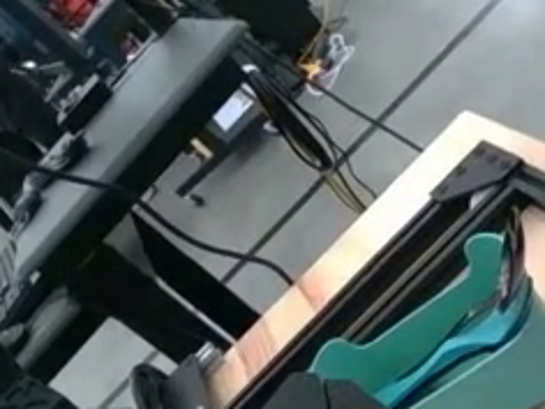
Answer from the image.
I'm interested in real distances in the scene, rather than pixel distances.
<question>distance between pixel x=229, y=387 and pixel x=165, y=49?</question>
<answer>74 centimetres.</answer>
<question>Depth to pixel x=435, y=17, please.</question>
<answer>326 centimetres.</answer>
<question>Who's closer to the camera, pixel x=165, y=49 or pixel x=439, y=98?</question>
<answer>Pixel x=165, y=49.</answer>
